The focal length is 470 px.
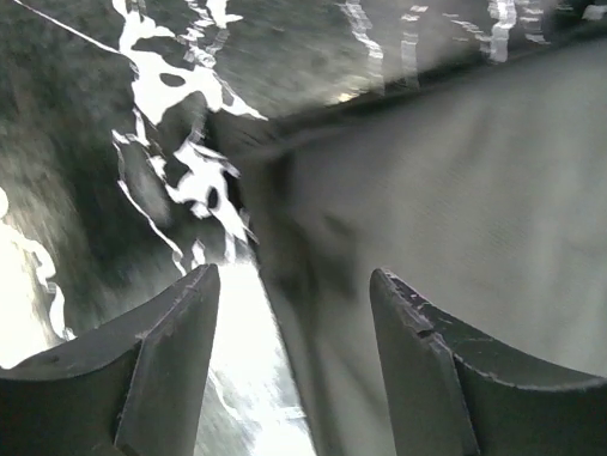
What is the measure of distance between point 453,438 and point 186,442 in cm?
6.6

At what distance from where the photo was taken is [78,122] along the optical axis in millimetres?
144

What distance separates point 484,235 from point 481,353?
4.75 inches

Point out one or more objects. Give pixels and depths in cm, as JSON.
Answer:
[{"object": "t-shirt", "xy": [491, 180], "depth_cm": 19.1}]

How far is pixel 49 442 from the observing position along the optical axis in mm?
56

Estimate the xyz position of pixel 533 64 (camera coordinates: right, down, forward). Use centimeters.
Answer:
(10.0, -7.1, 20.0)

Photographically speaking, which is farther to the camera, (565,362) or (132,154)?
(565,362)

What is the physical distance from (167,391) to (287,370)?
11.2 cm

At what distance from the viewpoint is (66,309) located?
0.156 metres

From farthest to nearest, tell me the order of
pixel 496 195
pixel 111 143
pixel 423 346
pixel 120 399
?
pixel 496 195 → pixel 111 143 → pixel 423 346 → pixel 120 399

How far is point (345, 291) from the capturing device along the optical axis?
0.177 metres

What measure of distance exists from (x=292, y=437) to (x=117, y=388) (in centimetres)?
15.9

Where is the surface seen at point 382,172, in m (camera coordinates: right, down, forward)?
(0.029, -0.020, 0.173)

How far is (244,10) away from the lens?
0.511 ft

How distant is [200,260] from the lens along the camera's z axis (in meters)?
0.172

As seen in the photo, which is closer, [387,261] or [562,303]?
[387,261]

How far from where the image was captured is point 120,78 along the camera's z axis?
14.5 centimetres

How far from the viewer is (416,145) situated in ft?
0.578
